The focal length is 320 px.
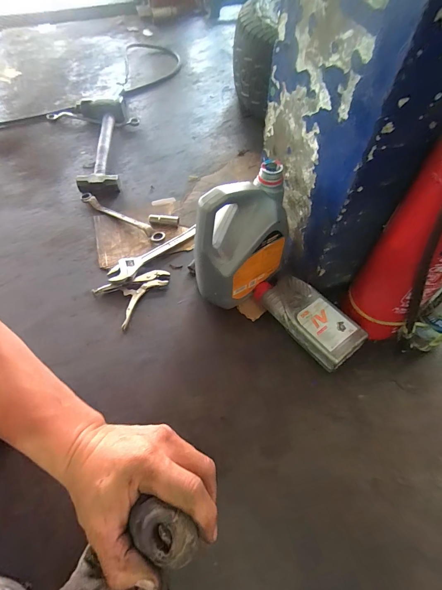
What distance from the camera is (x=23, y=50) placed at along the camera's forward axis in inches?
61.88

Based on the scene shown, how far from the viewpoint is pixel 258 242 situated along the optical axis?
0.595 metres

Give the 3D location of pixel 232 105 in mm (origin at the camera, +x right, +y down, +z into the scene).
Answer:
(46, -729, 1230)

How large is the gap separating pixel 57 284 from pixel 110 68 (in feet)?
3.595

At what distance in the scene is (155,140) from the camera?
1.091m

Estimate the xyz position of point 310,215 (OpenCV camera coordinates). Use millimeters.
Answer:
(173, -154, 615)

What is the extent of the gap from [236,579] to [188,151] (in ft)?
3.537

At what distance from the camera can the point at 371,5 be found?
1.173 feet

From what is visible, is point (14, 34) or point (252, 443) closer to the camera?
point (252, 443)

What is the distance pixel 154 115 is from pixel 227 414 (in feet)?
3.640

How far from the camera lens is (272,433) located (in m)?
0.567

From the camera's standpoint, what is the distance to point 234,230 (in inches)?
22.54

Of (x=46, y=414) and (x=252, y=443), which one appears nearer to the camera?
(x=46, y=414)

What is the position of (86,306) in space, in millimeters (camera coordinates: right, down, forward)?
(-308, 26, 730)

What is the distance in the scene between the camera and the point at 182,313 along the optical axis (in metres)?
0.710

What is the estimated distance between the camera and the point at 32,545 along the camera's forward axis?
49.2 cm

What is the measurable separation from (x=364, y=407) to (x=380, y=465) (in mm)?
97

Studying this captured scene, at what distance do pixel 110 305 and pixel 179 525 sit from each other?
0.563 m

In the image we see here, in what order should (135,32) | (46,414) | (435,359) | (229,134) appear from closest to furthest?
(46,414) < (435,359) < (229,134) < (135,32)

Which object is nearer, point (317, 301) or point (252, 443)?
point (252, 443)

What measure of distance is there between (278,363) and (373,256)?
26.9 cm

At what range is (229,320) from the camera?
70.6cm

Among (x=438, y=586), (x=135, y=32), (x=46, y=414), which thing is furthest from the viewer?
(x=135, y=32)
